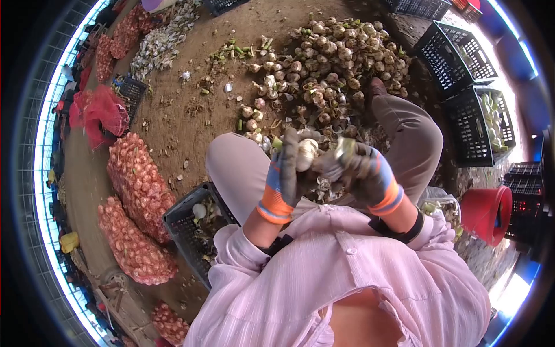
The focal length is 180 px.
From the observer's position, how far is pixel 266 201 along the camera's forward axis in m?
0.259

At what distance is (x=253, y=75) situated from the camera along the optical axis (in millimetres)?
768

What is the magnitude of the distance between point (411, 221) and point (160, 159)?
1123mm

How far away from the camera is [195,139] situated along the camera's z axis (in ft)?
2.621

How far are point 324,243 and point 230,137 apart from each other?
0.317 meters

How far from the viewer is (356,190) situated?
25.6 centimetres

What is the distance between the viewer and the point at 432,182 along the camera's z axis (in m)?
0.614

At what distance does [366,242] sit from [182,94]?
106.6cm

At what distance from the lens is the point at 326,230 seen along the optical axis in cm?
29.2

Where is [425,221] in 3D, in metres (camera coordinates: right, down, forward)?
(0.254, 0.090, 0.235)

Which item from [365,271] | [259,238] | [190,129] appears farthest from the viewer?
[190,129]

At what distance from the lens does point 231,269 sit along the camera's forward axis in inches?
9.81

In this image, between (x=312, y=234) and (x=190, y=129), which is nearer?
(x=312, y=234)

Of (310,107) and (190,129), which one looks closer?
(310,107)

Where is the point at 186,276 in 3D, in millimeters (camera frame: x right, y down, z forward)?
(-611, 640, 824)

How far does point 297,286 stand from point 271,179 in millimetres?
150

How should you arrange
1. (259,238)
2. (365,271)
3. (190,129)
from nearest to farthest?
(365,271)
(259,238)
(190,129)

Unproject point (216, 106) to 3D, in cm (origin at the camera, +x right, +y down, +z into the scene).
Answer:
(-34.2, -32.3, 78.5)

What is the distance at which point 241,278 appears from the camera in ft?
0.778

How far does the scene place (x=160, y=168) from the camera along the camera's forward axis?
85.0 centimetres

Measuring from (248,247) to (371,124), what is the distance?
66.4 cm

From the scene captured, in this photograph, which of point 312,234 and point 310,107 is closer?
point 312,234

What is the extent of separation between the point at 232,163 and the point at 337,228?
0.880ft
